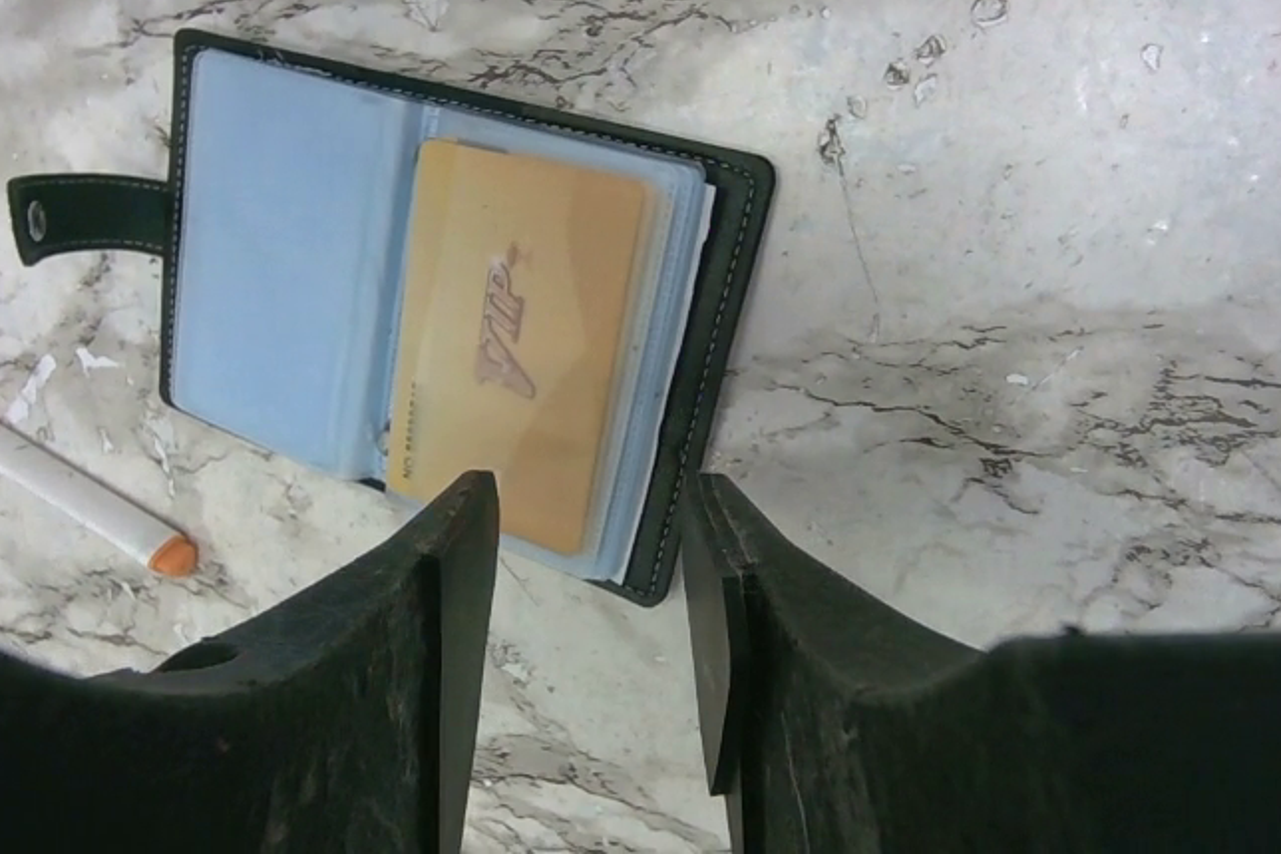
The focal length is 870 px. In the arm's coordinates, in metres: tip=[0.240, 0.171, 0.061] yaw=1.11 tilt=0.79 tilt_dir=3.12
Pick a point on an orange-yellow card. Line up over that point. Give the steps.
Orange-yellow card: at (528, 225)
Going straight down, the gripper lands at: (672, 436)
Offset right in the picture ~ -0.031 m
Offset up in the picture ~ 0.045 m
Picture right, in the arm's axes = (cos(yaw), sin(yaw)) = (cos(1.11), sin(1.11)) = (0.445, 0.896)
Picture up, in the arm's axes = (-sin(yaw), cos(yaw)) = (-0.896, 0.445)
Move = offset right * picture right + offset up * picture up = -0.031 * (0.445, 0.896) + 0.045 * (-0.896, 0.445) = (-0.054, -0.008) m
Target = tip + move = (0.240, 0.171) + (-0.054, -0.008) = (0.186, 0.163) m
Distance to move = sqrt((-0.054)**2 + (-0.008)**2) = 0.055 m
Lined up to begin with (within 0.02 m)? 0.055 >= 0.02, so no
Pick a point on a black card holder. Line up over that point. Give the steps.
Black card holder: at (76, 212)
Going straight down, the gripper lands at: (672, 436)
Offset right in the picture ~ -0.162 m
Offset up in the picture ~ 0.049 m
Picture right, in the arm's axes = (cos(yaw), sin(yaw)) = (cos(1.11), sin(1.11)) = (0.445, 0.896)
Picture up, in the arm's axes = (-sin(yaw), cos(yaw)) = (-0.896, 0.445)
Move = offset right * picture right + offset up * picture up = -0.162 * (0.445, 0.896) + 0.049 * (-0.896, 0.445) = (-0.116, -0.123) m
Target = tip + move = (0.240, 0.171) + (-0.116, -0.123) = (0.124, 0.048) m
Distance to move = sqrt((-0.116)**2 + (-0.123)**2) = 0.169 m
Lined up to begin with (within 0.02 m)? 0.169 >= 0.02, so no
